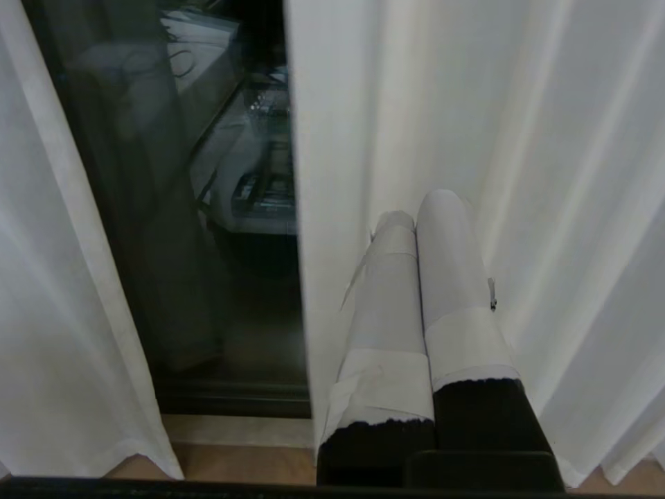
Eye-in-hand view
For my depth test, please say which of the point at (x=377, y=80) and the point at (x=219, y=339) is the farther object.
It's the point at (x=219, y=339).
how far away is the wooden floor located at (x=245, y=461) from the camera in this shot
Around 1098 millimeters.
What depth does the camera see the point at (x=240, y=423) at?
The camera is 1167 millimeters from the point at (x=240, y=423).
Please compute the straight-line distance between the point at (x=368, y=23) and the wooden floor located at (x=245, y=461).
They're about 1022 millimeters apart.
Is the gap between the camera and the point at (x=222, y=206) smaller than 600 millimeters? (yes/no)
No.
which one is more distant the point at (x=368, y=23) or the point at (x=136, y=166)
The point at (x=136, y=166).
